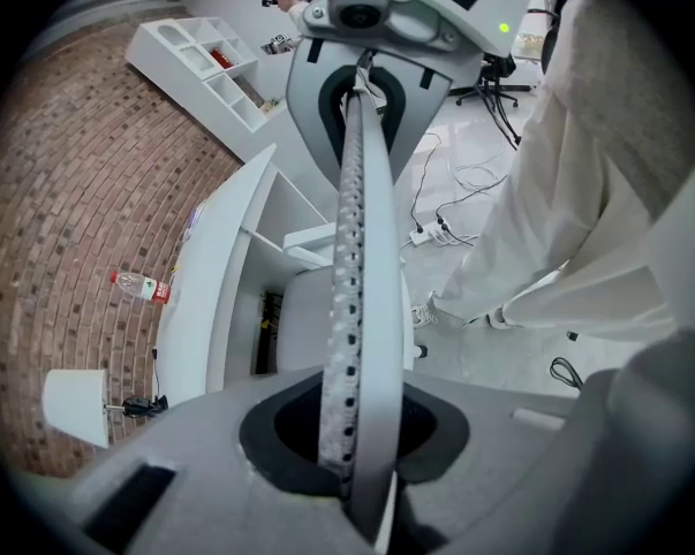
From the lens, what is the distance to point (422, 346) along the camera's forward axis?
2.373ft

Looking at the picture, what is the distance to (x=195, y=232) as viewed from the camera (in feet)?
2.011

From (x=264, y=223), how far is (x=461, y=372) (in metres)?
1.216

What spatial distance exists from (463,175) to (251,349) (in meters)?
1.666

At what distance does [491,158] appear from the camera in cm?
86.7

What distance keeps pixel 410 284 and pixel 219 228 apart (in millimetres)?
850

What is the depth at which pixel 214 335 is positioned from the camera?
1.138 feet

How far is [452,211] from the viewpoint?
89.0 centimetres

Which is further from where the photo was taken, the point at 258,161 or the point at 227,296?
the point at 258,161

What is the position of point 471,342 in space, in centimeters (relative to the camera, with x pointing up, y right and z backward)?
(-29.0, 55.2, -64.6)

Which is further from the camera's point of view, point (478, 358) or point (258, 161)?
point (478, 358)

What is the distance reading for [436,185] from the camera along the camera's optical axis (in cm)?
99.5

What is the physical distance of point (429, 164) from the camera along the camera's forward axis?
107.8cm

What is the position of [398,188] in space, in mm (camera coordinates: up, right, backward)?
(634, 356, -1128)

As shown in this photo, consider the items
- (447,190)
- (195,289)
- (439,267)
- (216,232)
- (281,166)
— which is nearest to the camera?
(195,289)

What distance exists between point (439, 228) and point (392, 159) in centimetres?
91.9

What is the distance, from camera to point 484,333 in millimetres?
633

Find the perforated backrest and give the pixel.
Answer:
(357, 276)
